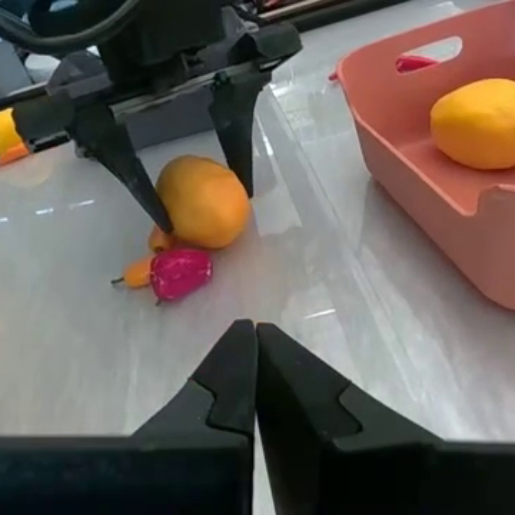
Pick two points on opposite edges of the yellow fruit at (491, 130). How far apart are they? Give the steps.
Actual size: about 5.5 cm
Edges: (491, 79), (491, 169)
Size in the image = 169 - 79 = 90 px
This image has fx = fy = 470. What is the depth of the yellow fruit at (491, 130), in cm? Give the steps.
Depth = focal length * actual size / size in the image = 470 * 5.5 / 90 = 28.7 cm
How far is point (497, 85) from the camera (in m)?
0.280
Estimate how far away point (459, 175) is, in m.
0.302
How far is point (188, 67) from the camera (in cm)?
28.8
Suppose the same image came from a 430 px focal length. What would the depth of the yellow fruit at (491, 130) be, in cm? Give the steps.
Depth = focal length * actual size / size in the image = 430 * 5.5 / 90 = 26.3 cm
